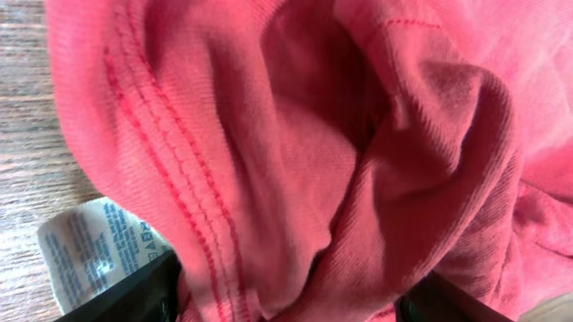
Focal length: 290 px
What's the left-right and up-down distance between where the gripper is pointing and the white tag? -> left 54 mm; up 14 mm
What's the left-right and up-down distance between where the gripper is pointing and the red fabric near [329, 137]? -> right 13 mm; up 42 mm
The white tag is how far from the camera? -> around 84 mm
